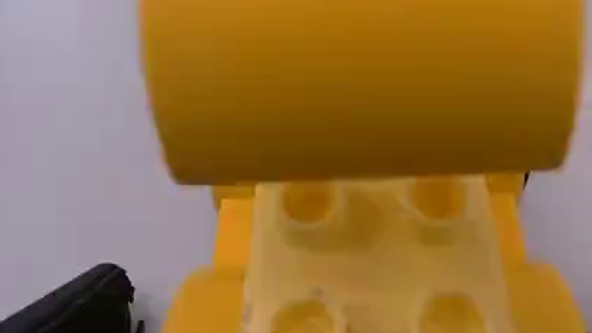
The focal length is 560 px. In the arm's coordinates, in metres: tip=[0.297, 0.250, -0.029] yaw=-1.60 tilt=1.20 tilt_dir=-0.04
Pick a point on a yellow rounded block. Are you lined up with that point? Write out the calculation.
Yellow rounded block: at (364, 27)
Spot straight below the gripper: (376, 292)
Offset right in the picture ≈ -0.003 m
Offset up in the picture ≈ -0.007 m (as if seen from straight overhead; perspective puts the point's pixel above the landing spot)
Picture right, in the arm's axes = (cos(yaw), sin(yaw)) = (cos(-1.60), sin(-1.60)) = (-0.029, -1.000)
Picture up, in the arm's axes = (-sin(yaw), cos(yaw)) = (1.000, -0.029)
Move = offset right × picture right + offset up × picture up = -0.003 × (-0.029, -1.000) + (-0.007) × (1.000, -0.029) = (-0.007, 0.003) m
Goal = tip + move = (0.297, 0.250) + (-0.007, 0.003) = (0.290, 0.253) m
Length of the move = √((-0.007)² + 0.003²) = 0.008 m
Lined up (within 0.02 m)? 0.008 < 0.02, so yes
